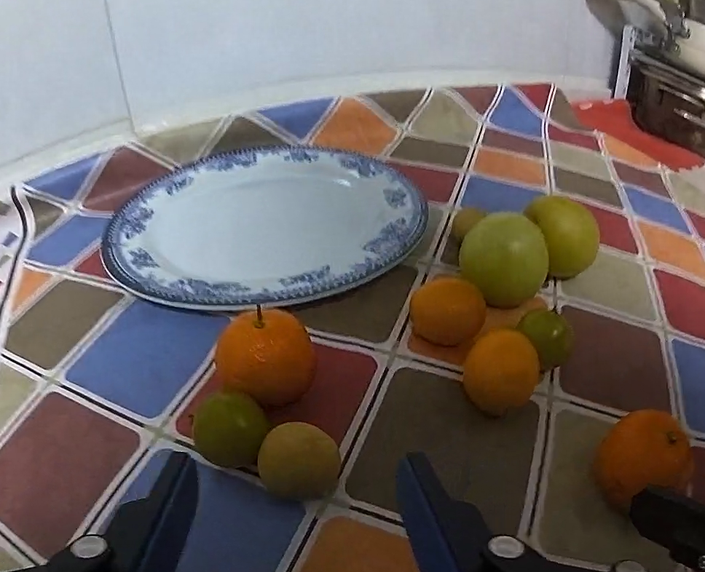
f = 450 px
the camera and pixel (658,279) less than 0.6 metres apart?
yes

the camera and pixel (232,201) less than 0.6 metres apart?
yes

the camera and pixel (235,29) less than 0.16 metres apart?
no

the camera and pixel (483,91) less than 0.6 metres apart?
yes

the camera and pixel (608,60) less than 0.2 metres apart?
no

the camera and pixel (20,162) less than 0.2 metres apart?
no

